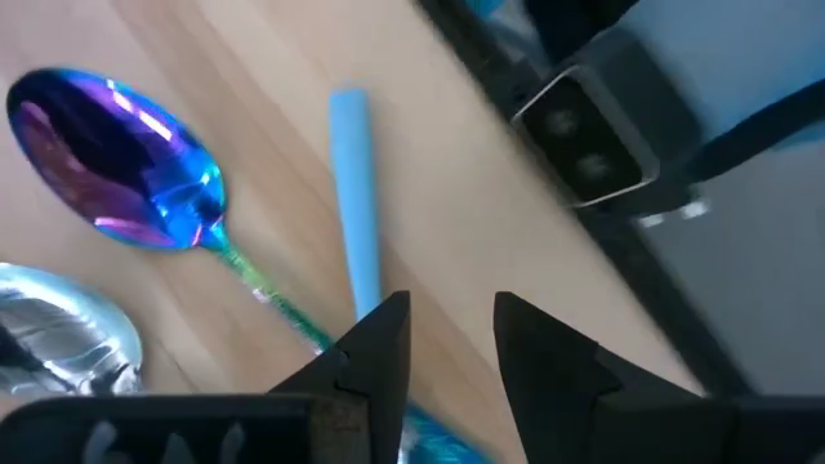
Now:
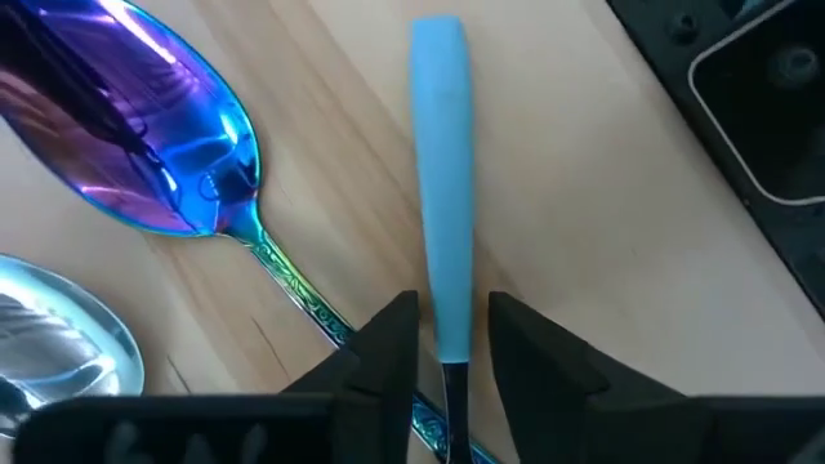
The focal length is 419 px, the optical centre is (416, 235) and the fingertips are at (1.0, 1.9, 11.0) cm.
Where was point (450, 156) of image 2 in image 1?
[360, 189]
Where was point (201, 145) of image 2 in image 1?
[183, 188]
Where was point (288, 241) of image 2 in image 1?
[246, 250]
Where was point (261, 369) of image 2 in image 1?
[231, 346]
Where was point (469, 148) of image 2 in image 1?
[375, 183]
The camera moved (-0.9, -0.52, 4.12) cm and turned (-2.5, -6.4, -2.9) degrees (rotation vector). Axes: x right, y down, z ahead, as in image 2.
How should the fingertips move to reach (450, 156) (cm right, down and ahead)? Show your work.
Same point in image 1: (360, 189)
Lens distortion: small
Corrected for the turn = (360, 189) rotated by (2.5, 6.4, 2.9) degrees = (410, 169)
Disparity in x = 410 - 450 = -40 px
Pixels from centre = 410 - 416 = -6 px
Depth = (focal length × move right - pixels from centre × move ahead) / disparity = (419 × (-0.9) - (-6) × 4.12) / (-40) = (-377.1 - (-24.72)) / (-40) = -352.38 / (-40) = 8.8 cm
Right of the camera = (x - centre x) × depth / focal length = (450 - 416) × 8.8 / 419 = 0.7 cm
Down from the camera = (y - centre y) × depth / focal length = (156 - 235) × 8.8 / 419 = -1.7 cm
Offset = (right, down, depth) - fingertips = (0.7, -1.7, 8.8) - (1.0, 1.9, 11.0) = (-0.3, -3.6, -2.2) cm
Is that point where the fingertips would close? no
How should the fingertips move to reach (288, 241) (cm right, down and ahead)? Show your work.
Same point in image 1: (246, 250)
Lens distortion: small
Corrected for the turn = (246, 250) rotated by (2.5, 6.4, 2.9) degrees = (298, 224)
Disparity in y = 224 - 241 = -17 px
Pixels from centre = 224 - 235 = -11 px
Depth = (focal length × move down - pixels from centre × move ahead) / disparity = (419 × (-0.52) - (-11) × 4.12) / (-17) = (-217.88 - (-45.32)) / (-17) = -172.56 / (-17) = 10.2 cm
Right of the camera = (x - centre x) × depth / focal length = (288 - 416) × 10.2 / 419 = -3.1 cm
Down from the camera = (y - centre y) × depth / focal length = (241 - 235) × 10.2 / 419 = 0.1 cm
Offset = (right, down, depth) - fingertips = (-3.1, 0.1, 10.2) - (1.0, 1.9, 11.0) = (-4.1, -1.8, -0.8) cm
Is that point where the fingertips would close? no
